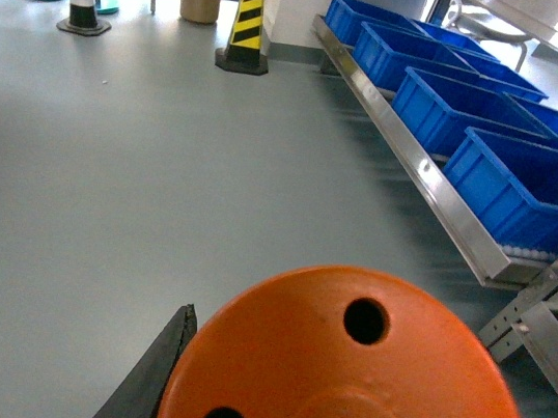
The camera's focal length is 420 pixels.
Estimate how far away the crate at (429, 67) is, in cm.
195.0
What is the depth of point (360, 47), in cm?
201.0
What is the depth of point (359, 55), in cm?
201.3
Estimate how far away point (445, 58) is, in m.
2.14
